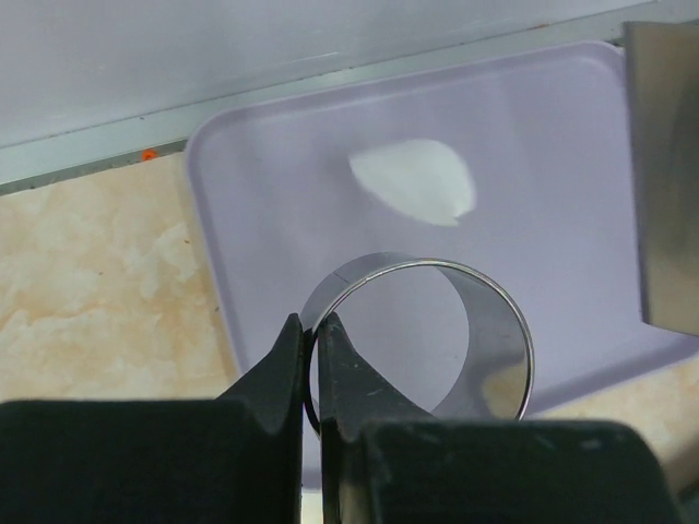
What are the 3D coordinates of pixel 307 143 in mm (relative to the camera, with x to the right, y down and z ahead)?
(-26, -71, 283)

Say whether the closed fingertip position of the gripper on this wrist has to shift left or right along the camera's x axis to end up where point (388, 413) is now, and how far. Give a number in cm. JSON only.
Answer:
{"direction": "right", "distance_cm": 1.7}

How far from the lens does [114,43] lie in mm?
215

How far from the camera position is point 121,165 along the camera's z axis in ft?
0.87

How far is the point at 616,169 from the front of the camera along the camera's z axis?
1.083 ft

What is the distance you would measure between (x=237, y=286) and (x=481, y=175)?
16.8 cm

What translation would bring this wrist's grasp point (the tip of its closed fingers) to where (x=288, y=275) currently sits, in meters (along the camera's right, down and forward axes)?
(-0.025, -0.011, 0.123)

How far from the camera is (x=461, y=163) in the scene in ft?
1.00

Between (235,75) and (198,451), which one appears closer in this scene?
(198,451)

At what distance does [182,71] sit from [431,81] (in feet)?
0.50

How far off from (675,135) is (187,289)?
0.23 meters

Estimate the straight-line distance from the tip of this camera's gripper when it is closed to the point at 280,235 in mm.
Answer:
133

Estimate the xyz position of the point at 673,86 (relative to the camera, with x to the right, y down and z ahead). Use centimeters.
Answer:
(7.4, -4.0, 11.4)

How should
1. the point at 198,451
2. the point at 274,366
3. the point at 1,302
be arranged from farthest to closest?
the point at 1,302 → the point at 274,366 → the point at 198,451

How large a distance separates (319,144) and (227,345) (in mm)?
130

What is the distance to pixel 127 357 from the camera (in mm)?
250

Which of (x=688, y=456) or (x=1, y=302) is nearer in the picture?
(x=1, y=302)

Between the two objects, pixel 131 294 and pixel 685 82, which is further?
pixel 131 294

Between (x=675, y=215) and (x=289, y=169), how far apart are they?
19.8 centimetres

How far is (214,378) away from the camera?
0.26m

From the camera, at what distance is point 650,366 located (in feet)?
1.04

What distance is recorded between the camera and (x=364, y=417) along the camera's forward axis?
0.258ft

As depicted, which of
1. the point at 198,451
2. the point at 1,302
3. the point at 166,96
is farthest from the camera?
the point at 166,96

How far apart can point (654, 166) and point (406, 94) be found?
0.20 meters

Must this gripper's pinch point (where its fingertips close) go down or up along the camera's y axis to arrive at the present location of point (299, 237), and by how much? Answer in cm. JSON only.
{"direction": "up", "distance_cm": 3.4}

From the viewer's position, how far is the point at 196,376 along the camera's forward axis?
0.26m

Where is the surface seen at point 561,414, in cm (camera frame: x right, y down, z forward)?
(13.3, 9.6, 30.5)
